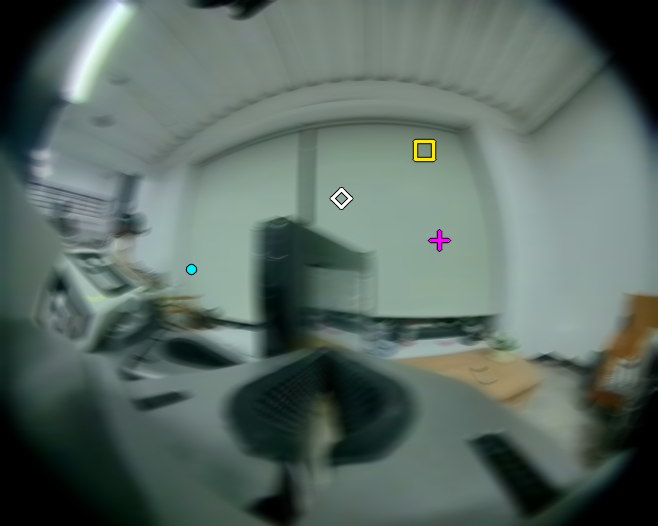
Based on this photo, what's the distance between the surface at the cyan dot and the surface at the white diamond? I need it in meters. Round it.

Somewhere around 1.9 metres.

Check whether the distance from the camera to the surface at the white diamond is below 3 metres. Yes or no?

Yes.

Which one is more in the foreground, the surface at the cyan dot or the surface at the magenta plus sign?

The surface at the magenta plus sign.

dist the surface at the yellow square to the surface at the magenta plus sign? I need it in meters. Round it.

approx 0.9 metres

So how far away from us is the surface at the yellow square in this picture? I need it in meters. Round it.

The camera is 1.1 metres from the surface at the yellow square.

